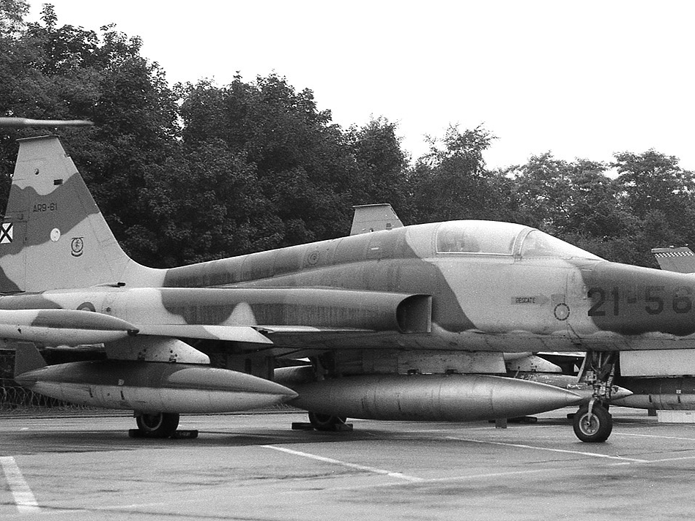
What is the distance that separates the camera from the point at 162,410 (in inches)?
602

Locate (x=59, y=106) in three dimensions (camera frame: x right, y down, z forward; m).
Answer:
(-9.21, -4.94, 36.71)

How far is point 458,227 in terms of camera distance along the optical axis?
623 inches

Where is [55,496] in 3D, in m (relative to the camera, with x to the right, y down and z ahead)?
(-2.05, 1.67, 8.05)

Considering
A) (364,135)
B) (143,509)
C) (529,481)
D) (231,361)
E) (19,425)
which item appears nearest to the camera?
(143,509)

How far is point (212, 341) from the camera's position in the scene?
1614 cm

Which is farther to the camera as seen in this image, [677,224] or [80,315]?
[677,224]

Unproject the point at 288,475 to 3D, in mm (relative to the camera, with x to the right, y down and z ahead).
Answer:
(-505, 1868, 9759)

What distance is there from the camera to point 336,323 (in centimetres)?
1563

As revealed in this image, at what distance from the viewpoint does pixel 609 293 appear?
13.9 meters

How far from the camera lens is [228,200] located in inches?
1519

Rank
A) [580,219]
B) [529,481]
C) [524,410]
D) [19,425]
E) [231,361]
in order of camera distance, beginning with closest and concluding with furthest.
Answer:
[529,481] < [524,410] < [231,361] < [19,425] < [580,219]

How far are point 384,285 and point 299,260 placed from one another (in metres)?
2.03

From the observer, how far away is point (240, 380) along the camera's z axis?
14.5 meters

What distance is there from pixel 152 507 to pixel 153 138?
34.8m

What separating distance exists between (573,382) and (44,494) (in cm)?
1421

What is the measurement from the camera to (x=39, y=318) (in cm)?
1510

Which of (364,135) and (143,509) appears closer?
(143,509)

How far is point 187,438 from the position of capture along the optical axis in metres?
16.2

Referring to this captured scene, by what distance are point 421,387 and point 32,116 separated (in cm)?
2167

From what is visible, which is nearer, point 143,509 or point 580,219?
point 143,509

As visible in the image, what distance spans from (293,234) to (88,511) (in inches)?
1359

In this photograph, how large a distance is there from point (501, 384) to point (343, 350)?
3130 mm
